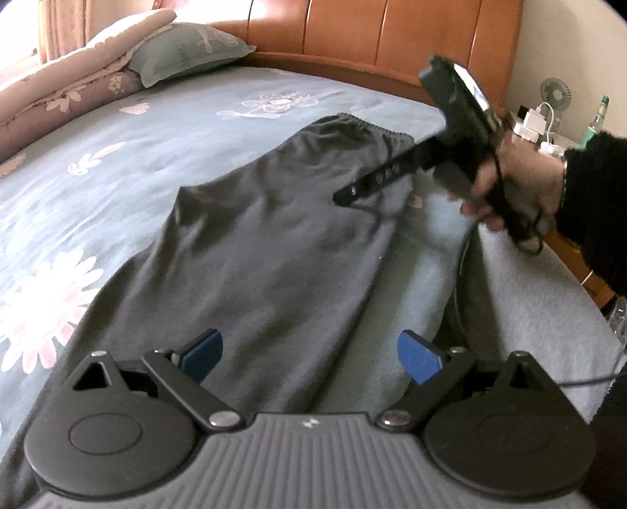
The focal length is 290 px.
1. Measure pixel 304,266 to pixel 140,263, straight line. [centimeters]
Approximately 13.5 centimeters.
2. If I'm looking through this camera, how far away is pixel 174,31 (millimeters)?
Around 667 millimeters.
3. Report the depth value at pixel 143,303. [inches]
Close to 7.2 inches.
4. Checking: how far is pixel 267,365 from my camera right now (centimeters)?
Close to 16.9 centimeters.
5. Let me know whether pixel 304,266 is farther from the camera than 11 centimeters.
Yes.
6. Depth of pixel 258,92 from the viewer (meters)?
0.611 meters.
